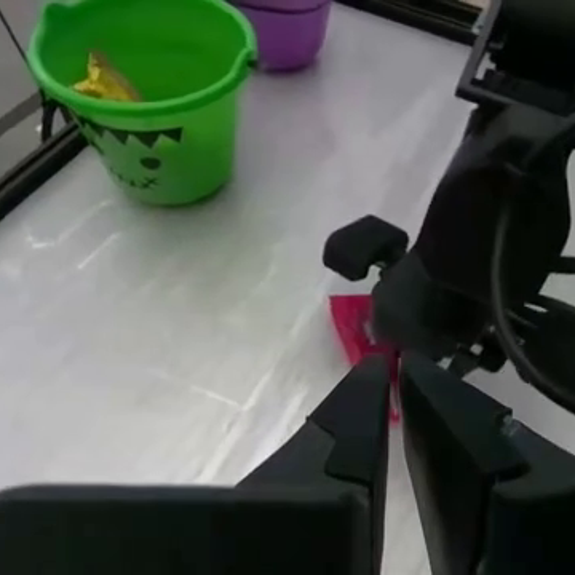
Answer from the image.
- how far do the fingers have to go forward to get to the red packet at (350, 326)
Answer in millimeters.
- 282 millimeters
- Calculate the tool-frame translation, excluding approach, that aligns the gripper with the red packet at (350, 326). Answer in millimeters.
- left: 4 millimeters and down: 111 millimeters
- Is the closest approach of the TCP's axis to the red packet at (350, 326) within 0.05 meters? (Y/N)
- N
